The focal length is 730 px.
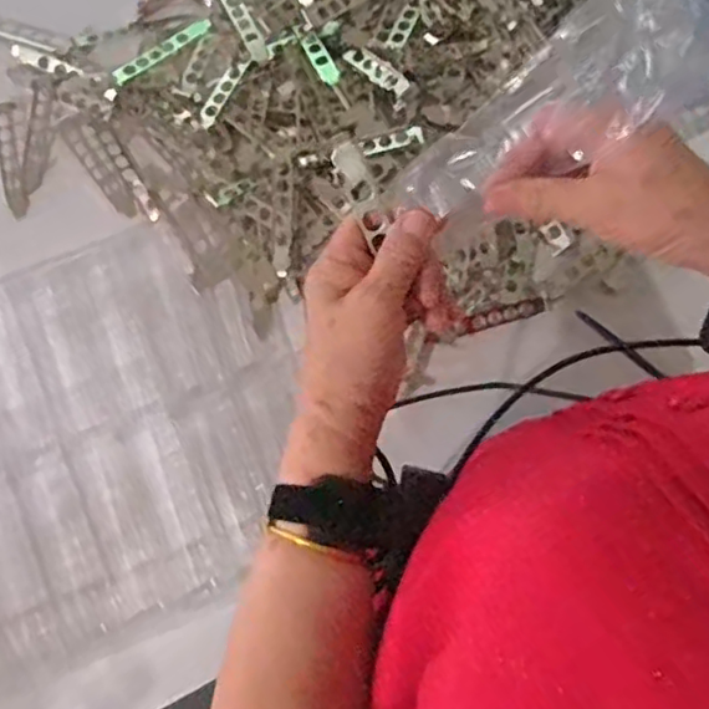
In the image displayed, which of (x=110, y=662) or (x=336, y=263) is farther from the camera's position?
(x=110, y=662)

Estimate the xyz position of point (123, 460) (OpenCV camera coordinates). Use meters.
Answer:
(-0.216, 0.099, 0.674)

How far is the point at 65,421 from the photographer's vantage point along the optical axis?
2.206 feet

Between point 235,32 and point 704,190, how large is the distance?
0.502 meters

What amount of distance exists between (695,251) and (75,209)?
0.556 meters

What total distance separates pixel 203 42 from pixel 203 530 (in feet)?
1.592

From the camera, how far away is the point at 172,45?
71.2 cm

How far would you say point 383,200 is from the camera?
43.1 centimetres

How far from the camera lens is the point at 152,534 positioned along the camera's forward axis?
663 mm

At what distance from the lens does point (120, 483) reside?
66.9cm

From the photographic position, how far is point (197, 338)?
69.5 centimetres

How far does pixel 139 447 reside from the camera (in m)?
0.678

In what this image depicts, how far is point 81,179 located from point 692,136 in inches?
25.01

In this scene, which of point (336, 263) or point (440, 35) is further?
point (440, 35)

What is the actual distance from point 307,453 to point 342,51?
475 millimetres

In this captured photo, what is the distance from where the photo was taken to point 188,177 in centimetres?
69.8

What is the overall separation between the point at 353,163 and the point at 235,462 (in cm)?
30.4

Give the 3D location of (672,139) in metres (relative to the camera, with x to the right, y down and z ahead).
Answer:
(0.160, -0.109, 0.374)

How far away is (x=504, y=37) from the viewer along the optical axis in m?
0.719

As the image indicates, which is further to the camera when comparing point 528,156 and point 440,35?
point 440,35

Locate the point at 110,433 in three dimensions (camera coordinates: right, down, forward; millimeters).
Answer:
(-230, 74, 676)
